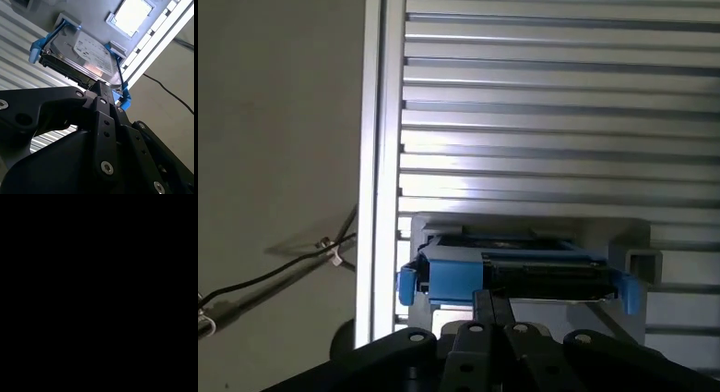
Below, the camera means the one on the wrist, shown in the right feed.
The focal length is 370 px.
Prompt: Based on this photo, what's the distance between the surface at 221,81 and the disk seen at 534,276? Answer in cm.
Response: 128.6cm or so.

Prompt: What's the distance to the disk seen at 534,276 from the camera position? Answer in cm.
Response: Looks like 18.4cm.

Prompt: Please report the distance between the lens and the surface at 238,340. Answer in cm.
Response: It's about 112.5cm away.

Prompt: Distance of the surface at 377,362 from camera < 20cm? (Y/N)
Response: Y.

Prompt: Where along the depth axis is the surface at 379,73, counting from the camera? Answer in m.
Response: Estimated at 0.337m.

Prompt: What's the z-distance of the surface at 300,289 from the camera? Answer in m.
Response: It's about 1.113m away.

